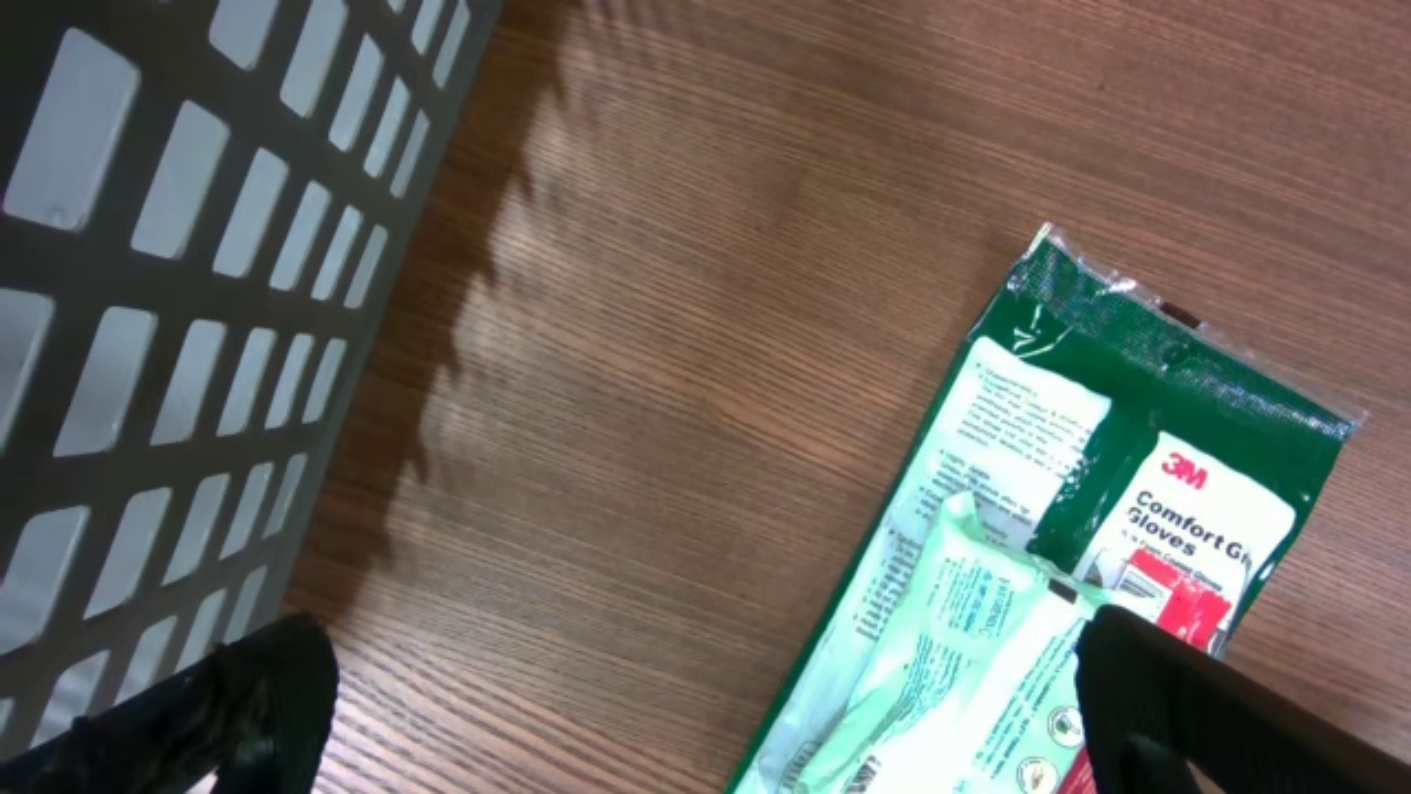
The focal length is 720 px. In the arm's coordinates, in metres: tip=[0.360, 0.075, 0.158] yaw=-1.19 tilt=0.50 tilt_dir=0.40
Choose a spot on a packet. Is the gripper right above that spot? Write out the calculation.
Packet: pixel (1129, 444)
Spot straight below the gripper: (706, 509)
Error right in the picture: about 0.150 m
Error up in the picture: about 0.026 m
Picture right, in the arm's axes = (cos(yaw), sin(yaw)) = (cos(-1.19), sin(-1.19)) = (0.372, -0.928)
Picture up, in the arm's axes = (-sin(yaw), cos(yaw)) = (0.928, 0.372)
Move = error right * picture right + error up * picture up = 0.150 * (0.372, -0.928) + 0.026 * (0.928, 0.372) = (0.080, -0.130) m
New position = tip + move = (0.360, 0.075) + (0.080, -0.130) = (0.440, -0.055) m
Length of the move = sqrt(0.080^2 + (-0.130)^2) = 0.153 m
Lined up (within 0.02 m)? 0.153 >= 0.02, so no
